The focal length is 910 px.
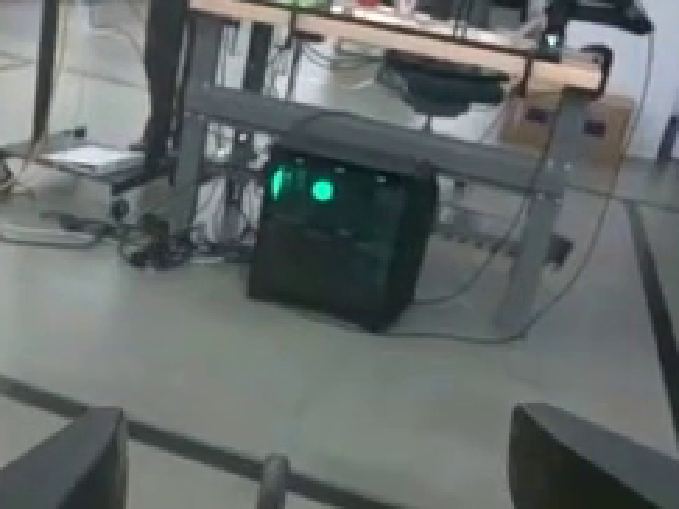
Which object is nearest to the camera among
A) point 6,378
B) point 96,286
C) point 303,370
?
point 6,378

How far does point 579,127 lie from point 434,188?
0.45 meters

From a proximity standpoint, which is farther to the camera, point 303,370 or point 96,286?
point 96,286

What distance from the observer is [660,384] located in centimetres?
277.7

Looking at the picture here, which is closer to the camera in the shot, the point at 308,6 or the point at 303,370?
the point at 303,370

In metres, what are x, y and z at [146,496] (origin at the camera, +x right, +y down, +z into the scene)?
(-0.378, 0.472, 1.724)

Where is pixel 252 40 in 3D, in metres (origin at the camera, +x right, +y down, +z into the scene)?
(-0.281, -0.673, 2.873)

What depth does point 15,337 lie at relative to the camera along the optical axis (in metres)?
2.19

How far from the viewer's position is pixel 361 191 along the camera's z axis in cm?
261.8

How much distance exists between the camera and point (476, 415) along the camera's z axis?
2.34 meters

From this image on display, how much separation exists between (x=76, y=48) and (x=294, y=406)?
2.54 meters

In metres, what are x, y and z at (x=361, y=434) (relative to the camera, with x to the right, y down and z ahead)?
(0.046, 0.421, 2.123)

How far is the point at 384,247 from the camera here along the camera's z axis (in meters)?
2.64

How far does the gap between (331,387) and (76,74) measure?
2295 mm

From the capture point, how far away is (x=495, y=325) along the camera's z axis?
2.93m

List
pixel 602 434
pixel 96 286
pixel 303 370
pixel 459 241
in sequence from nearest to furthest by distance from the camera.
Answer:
pixel 602 434 → pixel 303 370 → pixel 96 286 → pixel 459 241

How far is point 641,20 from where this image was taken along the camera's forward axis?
2.81 m

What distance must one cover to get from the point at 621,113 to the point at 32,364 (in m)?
3.85

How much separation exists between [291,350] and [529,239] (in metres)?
0.85

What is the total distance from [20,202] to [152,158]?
1.624 feet

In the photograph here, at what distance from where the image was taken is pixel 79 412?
1945 millimetres

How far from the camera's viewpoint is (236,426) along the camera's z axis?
2.04 m
